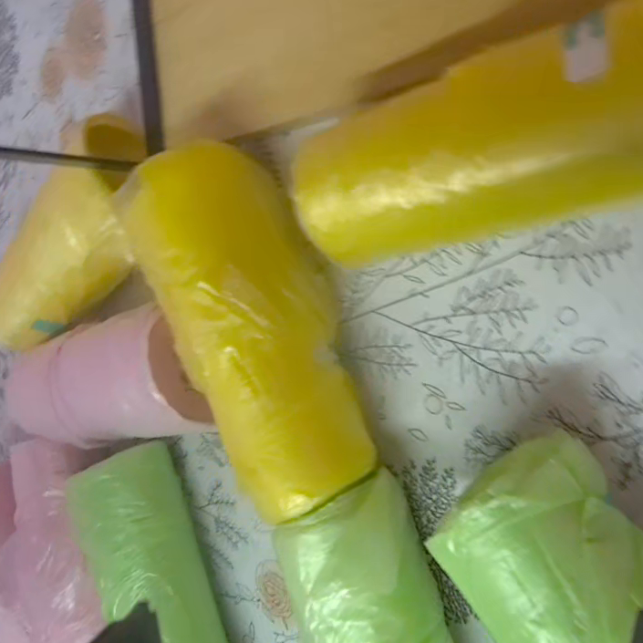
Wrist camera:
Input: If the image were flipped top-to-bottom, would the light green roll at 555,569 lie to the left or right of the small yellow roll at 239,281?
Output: Right.
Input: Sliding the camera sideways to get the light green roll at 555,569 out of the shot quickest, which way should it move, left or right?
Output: Left.
